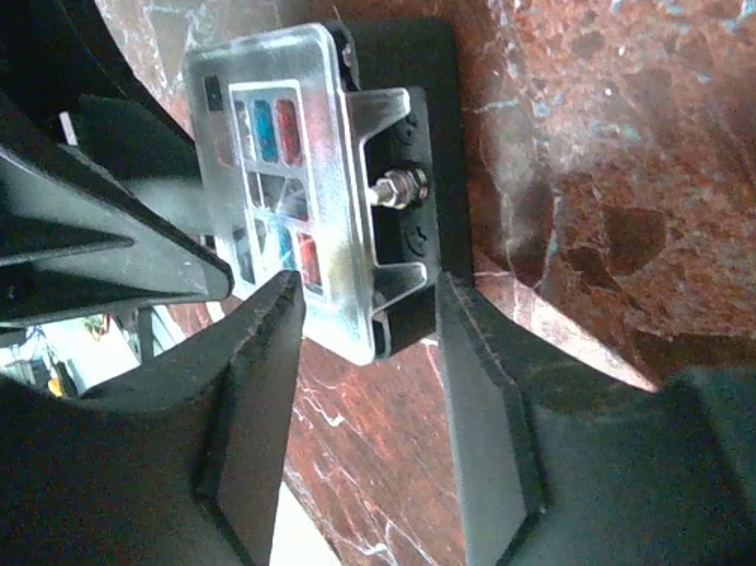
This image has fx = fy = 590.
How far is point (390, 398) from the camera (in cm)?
21.2
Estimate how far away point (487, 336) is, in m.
0.095
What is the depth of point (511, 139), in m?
0.142
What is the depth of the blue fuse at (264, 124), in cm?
15.2
